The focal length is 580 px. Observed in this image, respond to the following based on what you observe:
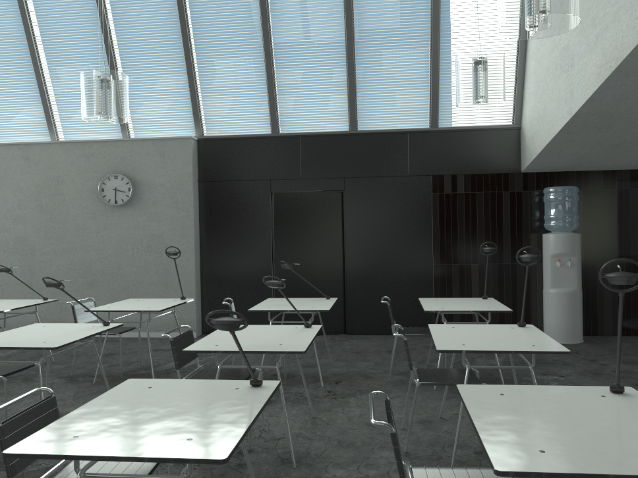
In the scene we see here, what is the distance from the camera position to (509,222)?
707cm

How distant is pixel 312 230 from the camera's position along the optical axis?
7.29m

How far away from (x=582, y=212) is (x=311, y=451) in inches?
196

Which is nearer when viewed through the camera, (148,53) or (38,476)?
(38,476)

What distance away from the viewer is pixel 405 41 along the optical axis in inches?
273

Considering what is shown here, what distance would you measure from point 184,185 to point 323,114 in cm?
196

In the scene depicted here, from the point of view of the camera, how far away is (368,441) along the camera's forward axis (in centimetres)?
366

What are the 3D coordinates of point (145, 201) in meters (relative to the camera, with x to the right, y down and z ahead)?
(-2.20, -0.48, 7.38)

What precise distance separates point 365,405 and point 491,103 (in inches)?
98.8

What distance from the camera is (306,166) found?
24.1 ft

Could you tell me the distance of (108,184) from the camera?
7365mm

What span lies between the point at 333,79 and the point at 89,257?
3.82 metres

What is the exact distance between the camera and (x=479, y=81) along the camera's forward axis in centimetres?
424

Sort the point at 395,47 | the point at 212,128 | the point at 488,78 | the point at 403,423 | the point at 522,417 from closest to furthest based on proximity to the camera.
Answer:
the point at 522,417 < the point at 403,423 < the point at 488,78 < the point at 395,47 < the point at 212,128

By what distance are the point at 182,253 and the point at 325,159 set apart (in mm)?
2157

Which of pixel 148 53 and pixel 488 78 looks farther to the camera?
pixel 148 53

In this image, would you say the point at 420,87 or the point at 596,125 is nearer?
the point at 596,125

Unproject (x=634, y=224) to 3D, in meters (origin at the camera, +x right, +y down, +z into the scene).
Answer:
(3.73, -0.18, 6.91)

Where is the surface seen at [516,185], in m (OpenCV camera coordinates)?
(2.38, -0.65, 7.06)

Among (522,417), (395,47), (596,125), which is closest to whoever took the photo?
(522,417)

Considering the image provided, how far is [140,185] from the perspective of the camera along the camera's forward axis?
7.39 meters

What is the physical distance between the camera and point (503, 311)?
15.3 ft

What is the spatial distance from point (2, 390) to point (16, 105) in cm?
425
